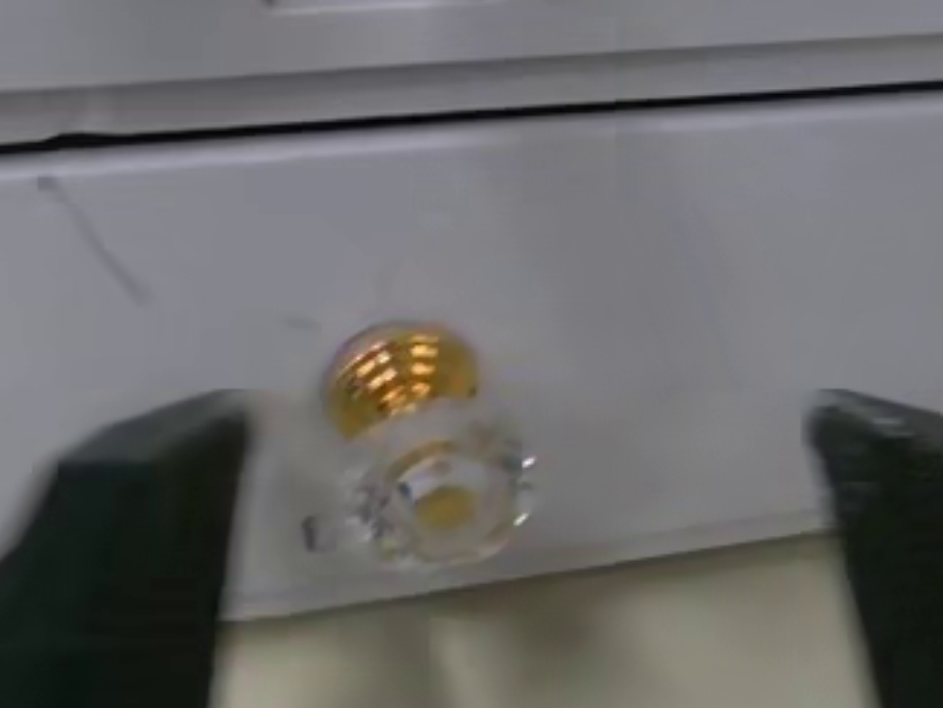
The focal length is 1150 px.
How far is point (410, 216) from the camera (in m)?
0.098
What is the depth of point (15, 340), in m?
0.097
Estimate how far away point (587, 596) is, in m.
0.135
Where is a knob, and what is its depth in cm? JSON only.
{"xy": [439, 465], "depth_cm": 10.5}
